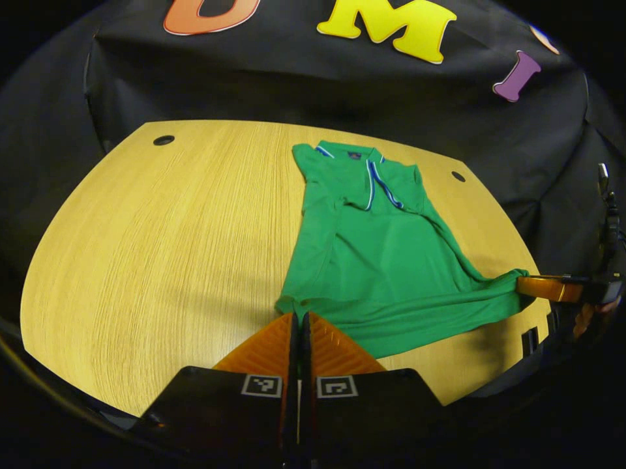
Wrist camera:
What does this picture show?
A green garment with a collar is spread on a light wooden table, with orange-fingered grippers at its lower edge and colourful letters on a black backdrop behind.
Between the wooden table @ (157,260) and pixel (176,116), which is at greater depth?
pixel (176,116)
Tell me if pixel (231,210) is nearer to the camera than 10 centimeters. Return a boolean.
false
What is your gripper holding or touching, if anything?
It appears to be gripping the bottom edge of the green fabric.
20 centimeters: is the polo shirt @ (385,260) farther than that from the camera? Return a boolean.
true
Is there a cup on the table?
No, there is no cup.
